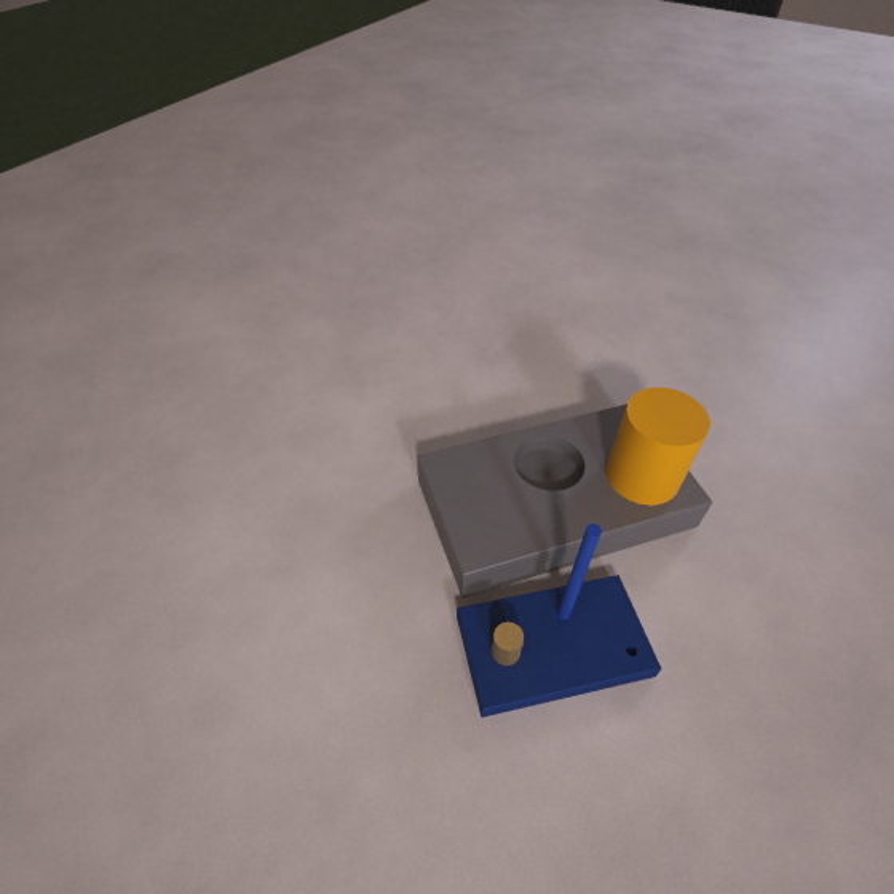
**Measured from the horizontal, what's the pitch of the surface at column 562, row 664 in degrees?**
0

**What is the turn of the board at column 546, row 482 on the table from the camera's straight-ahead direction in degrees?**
71

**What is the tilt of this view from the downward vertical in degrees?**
41

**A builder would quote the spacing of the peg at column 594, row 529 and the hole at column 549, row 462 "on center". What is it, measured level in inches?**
3

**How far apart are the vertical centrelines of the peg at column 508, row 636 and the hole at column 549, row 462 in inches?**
3

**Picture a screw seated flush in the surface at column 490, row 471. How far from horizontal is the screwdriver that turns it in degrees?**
90

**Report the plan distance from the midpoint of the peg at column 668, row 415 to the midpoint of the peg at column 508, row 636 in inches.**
4

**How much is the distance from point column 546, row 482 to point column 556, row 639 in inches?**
3

